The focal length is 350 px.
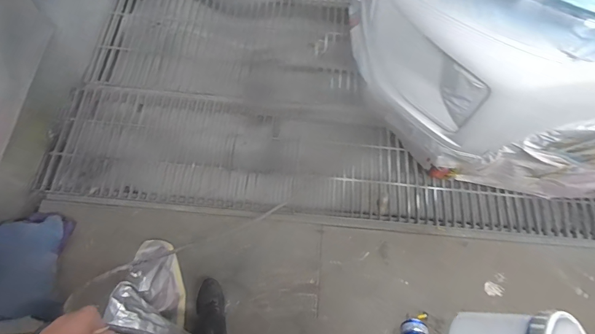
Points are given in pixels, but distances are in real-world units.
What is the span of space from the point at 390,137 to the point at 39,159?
167.9 cm

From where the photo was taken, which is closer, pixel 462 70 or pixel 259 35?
pixel 462 70

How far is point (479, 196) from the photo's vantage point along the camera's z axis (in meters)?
1.65

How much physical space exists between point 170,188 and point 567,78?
1518mm

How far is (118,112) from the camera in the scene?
1.75 metres

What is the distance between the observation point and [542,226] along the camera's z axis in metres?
1.66

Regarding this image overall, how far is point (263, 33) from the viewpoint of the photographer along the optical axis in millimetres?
1953

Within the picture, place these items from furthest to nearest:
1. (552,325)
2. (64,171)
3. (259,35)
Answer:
1. (259,35)
2. (64,171)
3. (552,325)

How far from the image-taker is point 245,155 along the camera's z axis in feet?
5.52

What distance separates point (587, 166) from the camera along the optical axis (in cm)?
130.5

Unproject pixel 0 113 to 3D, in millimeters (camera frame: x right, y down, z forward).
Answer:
(-1113, -200, 1284)

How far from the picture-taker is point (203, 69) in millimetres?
1868

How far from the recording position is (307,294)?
1451 mm

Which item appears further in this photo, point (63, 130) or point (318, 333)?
point (63, 130)

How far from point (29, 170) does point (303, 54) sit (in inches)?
55.93

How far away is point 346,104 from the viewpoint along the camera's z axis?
169.9cm

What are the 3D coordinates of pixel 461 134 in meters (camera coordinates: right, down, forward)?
(0.593, -0.118, 1.259)

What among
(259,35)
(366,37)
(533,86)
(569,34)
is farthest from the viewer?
(259,35)

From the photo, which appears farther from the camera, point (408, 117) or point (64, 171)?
point (64, 171)

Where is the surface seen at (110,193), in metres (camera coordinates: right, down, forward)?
(-0.875, 0.121, 1.613)

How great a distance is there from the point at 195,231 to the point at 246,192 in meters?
0.29

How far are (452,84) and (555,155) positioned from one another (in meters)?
0.49

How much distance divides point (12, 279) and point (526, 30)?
1.96m
